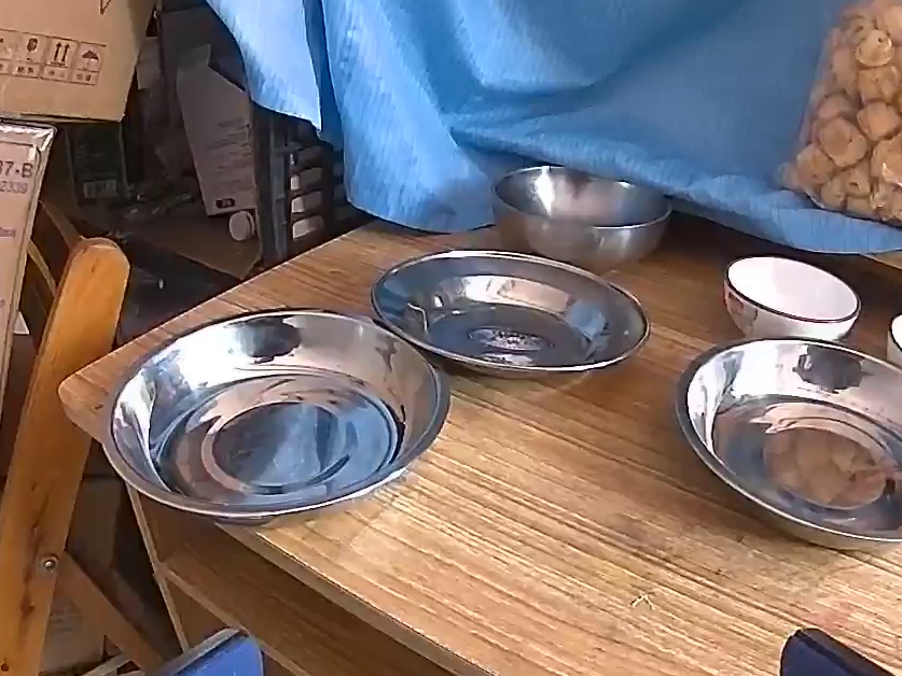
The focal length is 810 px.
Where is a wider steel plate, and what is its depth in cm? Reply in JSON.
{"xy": [490, 310], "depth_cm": 49.4}
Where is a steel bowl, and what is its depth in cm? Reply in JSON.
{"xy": [849, 451], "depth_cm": 38.9}
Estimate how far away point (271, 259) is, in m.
0.571
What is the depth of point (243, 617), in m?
0.463
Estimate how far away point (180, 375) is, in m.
0.390
